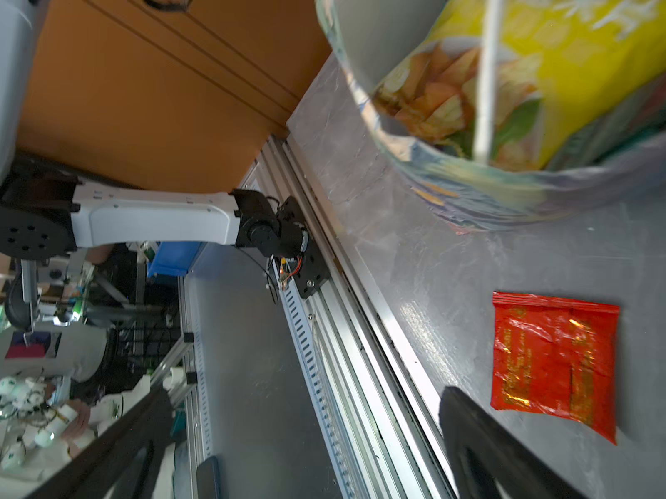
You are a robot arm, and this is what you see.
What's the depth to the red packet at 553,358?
25.9 centimeters
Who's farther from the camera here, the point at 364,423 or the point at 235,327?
the point at 235,327
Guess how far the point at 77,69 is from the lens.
44.4 centimeters
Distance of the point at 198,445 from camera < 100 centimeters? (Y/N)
Y
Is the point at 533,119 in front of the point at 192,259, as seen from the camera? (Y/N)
Y
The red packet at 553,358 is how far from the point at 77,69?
76.9 centimeters
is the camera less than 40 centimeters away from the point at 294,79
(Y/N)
N
